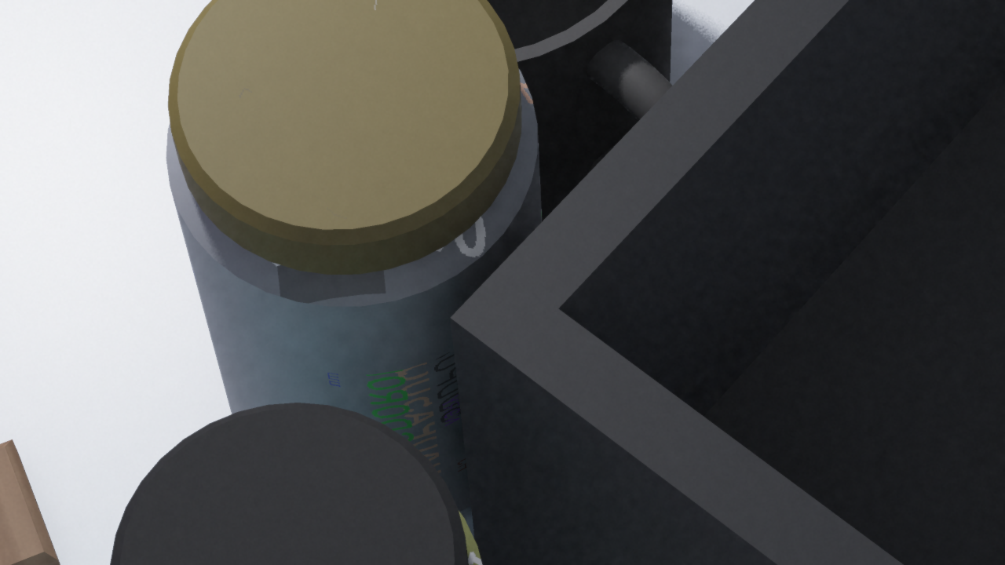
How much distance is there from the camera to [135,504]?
1.641 feet

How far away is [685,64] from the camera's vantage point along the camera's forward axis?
67.7cm

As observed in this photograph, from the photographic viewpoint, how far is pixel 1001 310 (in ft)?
2.107

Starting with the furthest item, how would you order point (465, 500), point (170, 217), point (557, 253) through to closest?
point (170, 217) > point (465, 500) > point (557, 253)

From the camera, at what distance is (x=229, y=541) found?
0.496 metres

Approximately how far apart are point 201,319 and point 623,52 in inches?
4.60

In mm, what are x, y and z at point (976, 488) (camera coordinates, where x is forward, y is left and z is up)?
(623, -99, -43)

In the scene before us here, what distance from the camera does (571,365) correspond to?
1.671 feet

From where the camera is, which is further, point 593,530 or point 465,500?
point 465,500

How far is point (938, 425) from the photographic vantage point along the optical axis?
2.067 feet

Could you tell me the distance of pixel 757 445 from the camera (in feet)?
2.065

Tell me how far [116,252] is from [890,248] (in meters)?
0.171

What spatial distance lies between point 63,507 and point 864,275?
0.179 metres

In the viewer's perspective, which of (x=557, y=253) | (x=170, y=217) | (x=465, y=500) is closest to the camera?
(x=557, y=253)

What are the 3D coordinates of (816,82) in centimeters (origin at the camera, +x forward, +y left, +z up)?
(55.6, -5.9, 3.7)

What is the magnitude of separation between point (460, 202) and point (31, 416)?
16.0 centimetres

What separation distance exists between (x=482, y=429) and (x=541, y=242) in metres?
0.044

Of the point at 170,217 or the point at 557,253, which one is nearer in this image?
the point at 557,253

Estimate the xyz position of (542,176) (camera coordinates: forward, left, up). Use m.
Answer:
(0.633, -0.009, 0.023)

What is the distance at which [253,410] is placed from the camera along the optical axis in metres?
0.509

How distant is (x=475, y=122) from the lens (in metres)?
0.524

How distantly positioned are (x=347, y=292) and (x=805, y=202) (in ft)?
0.370

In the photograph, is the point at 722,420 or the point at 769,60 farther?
the point at 722,420
